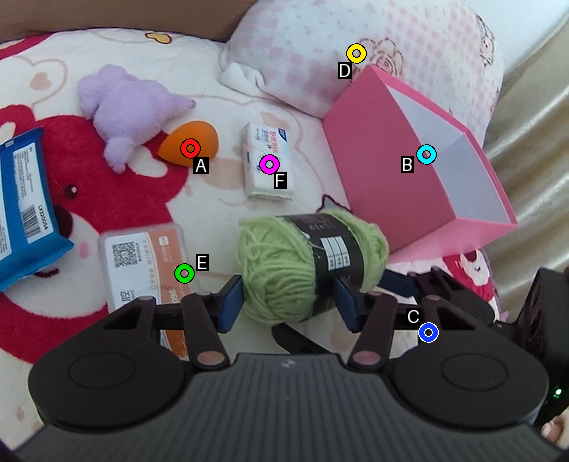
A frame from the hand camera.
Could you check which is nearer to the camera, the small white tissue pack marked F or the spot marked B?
The spot marked B
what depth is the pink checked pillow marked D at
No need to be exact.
302 millimeters
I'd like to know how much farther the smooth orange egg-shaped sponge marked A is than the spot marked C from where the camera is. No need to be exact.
139 millimeters
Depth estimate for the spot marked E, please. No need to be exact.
152 millimeters
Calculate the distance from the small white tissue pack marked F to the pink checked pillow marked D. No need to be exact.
213 millimeters
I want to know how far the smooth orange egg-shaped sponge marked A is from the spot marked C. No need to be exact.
209 millimeters
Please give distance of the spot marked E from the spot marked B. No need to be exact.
208 millimeters
